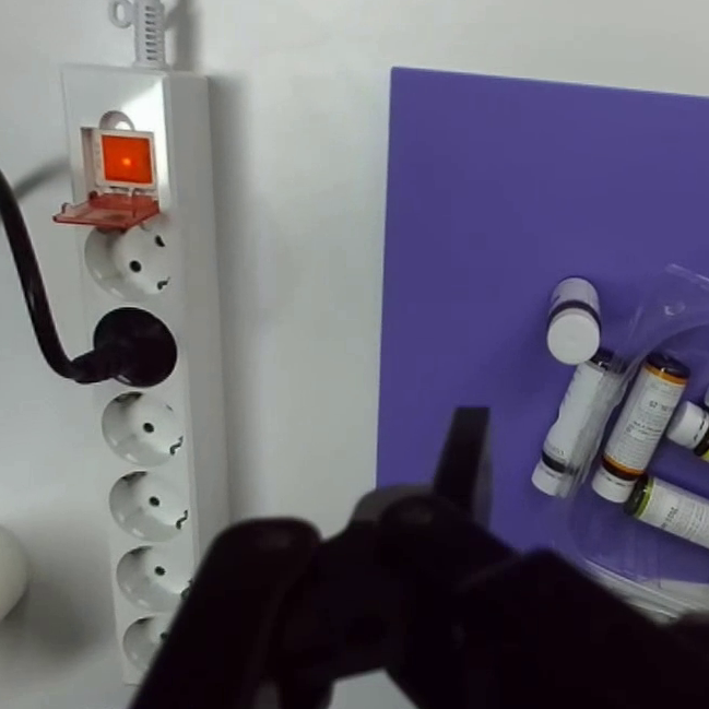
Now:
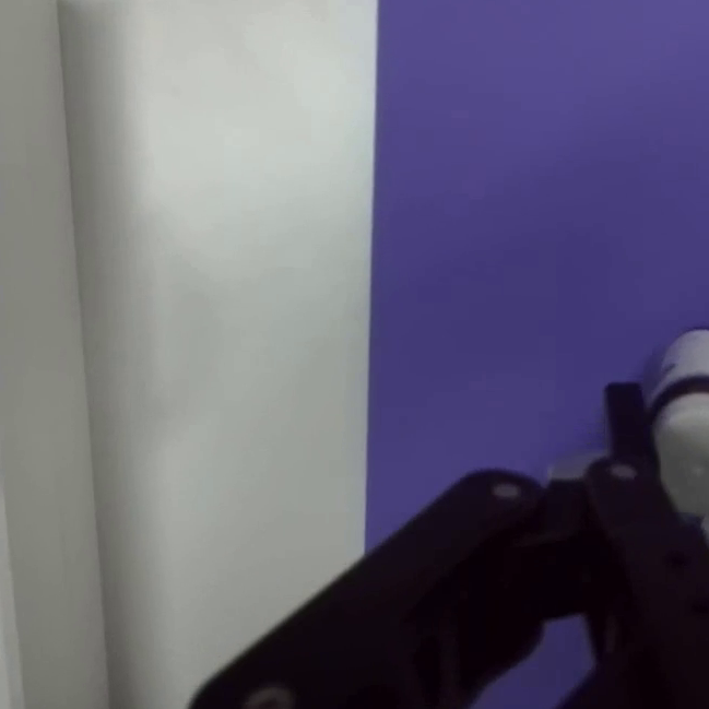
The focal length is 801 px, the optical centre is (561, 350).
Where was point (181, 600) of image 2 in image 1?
[271, 425]
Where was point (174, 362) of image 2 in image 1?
[269, 286]
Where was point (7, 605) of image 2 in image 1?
[186, 417]
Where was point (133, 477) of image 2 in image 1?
[244, 353]
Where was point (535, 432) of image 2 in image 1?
[478, 332]
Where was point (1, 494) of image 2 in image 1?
[186, 357]
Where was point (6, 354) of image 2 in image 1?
[187, 281]
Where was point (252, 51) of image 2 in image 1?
[318, 111]
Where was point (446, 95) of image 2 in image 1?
[428, 140]
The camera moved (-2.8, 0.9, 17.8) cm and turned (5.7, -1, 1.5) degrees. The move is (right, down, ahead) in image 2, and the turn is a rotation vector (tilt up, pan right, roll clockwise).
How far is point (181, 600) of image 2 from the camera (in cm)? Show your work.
Match in image 1: (271, 425)
Lens distortion: small
Corrected for the turn = (271, 425) rotated by (-5.7, 1, -1.5) degrees = (286, 513)
Parallax in x = 286 - 181 = 105 px
Pixels from centre = 286 - 561 = -275 px
Depth = (focal length · move right - pixels from centre · move ahead) / parallax = (801 · (-2.8) - (-275) · 17.8) / 105 = (-2242.8 - (-4895)) / 105 = 2652.2 / 105 = 25.3 cm
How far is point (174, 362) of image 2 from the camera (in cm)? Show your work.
Match in image 1: (269, 286)
Lens distortion: small
Corrected for the turn = (269, 286) rotated by (-5.7, 1, -1.5) degrees = (285, 373)
Parallax in x = 285 - 174 = 111 px
Pixels from centre = 285 - 561 = -276 px
Depth = (focal length · move right - pixels from centre · move ahead) / parallax = (801 · (-2.8) - (-276) · 17.8) / 111 = (-2242.8 - (-4912.8)) / 111 = 2670 / 111 = 24.1 cm
